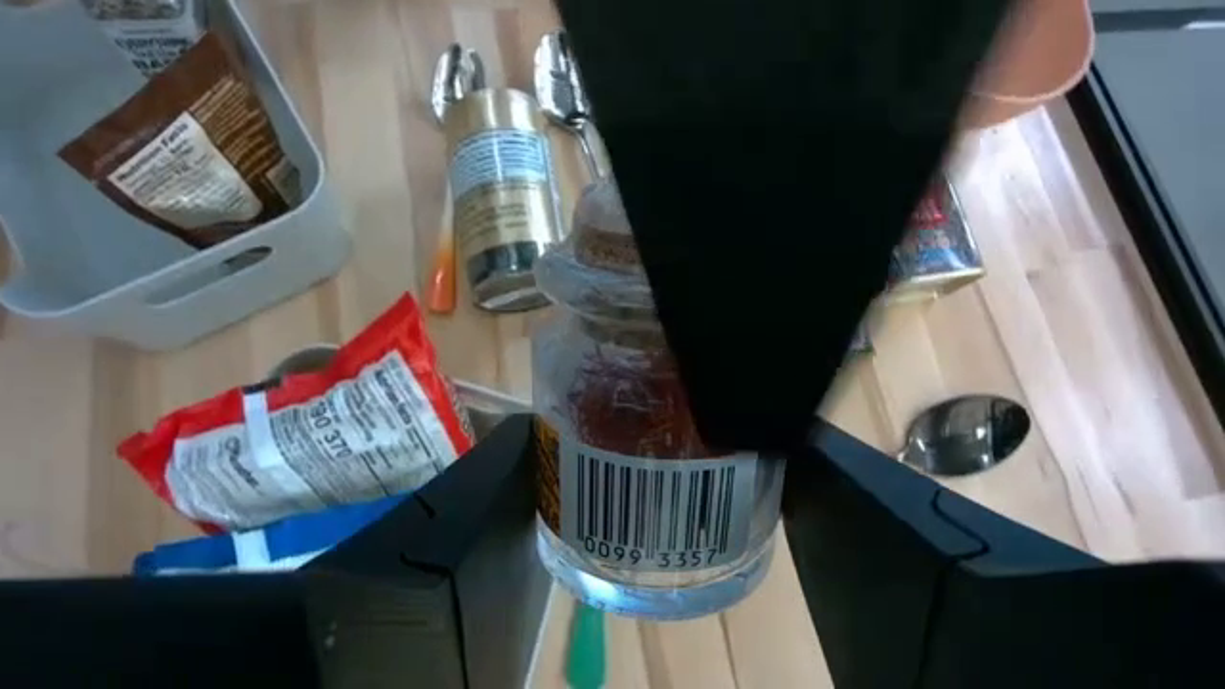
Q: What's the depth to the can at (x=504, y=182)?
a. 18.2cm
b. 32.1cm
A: b
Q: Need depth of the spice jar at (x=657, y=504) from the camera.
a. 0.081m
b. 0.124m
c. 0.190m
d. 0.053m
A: a
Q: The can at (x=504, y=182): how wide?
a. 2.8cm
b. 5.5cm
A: b
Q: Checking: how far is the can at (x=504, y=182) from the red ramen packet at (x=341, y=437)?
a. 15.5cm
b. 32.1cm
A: a
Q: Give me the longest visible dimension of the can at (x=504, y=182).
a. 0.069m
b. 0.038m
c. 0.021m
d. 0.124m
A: d
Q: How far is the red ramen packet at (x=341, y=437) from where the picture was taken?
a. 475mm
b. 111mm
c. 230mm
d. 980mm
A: c
